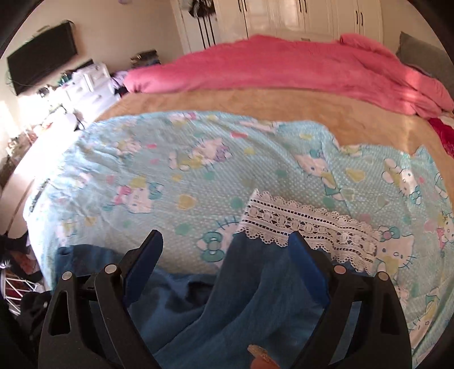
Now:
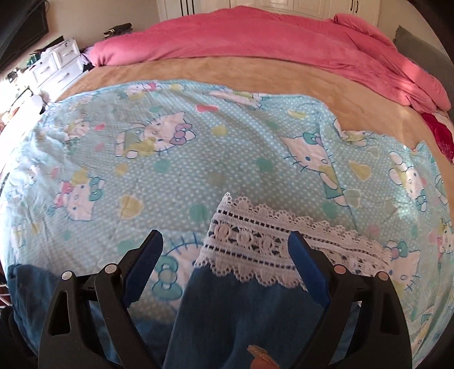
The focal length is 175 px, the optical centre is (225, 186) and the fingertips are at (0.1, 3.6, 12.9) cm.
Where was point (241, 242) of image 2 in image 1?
[265, 218]
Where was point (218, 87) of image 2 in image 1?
[246, 118]
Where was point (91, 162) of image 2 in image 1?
[147, 172]
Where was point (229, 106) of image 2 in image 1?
[255, 133]
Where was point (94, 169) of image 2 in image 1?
[152, 177]
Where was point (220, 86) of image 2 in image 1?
[247, 117]
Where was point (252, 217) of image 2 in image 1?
[272, 203]
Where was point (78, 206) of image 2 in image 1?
[138, 203]
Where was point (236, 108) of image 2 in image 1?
[260, 134]
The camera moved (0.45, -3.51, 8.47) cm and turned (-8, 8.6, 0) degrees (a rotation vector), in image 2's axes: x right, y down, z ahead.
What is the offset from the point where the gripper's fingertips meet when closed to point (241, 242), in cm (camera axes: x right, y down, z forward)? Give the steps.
In image 1: (265, 218)
Lens distortion: small
Corrected for the turn = (265, 218) rotated by (8, -8.6, 0) degrees = (238, 193)
Parallax in y = 193 - 242 = -49 px
Pixels from centre = 193 - 186 = 7 px
Depth = (focal length * move down - pixels from centre * move ahead) / parallax = (175 * (-3.51) - 7 * 8.47) / (-49) = (-614.25 - 59.29) / (-49) = -673.54 / (-49) = 13.7 cm
Right of the camera ~ 1.4 cm
Down from the camera ~ 4.5 cm
Offset = (right, down, depth) - fingertips = (1.4, 4.5, 13.7) - (0.1, 3.6, 12.9) = (1.3, 0.9, 0.8) cm
Between the fingers? maybe
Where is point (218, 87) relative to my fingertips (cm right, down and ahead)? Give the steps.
In image 1: (246, 118)
Lens distortion: too large to triangulate
Estimated depth ~ 27.3 cm
Right of the camera ~ -1.2 cm
Down from the camera ~ -17.5 cm
Offset = (right, down, depth) - fingertips = (-1.2, -17.5, 27.3) - (0.1, 3.6, 12.9) = (-1.3, -21.1, 14.4) cm
Between the fingers? no
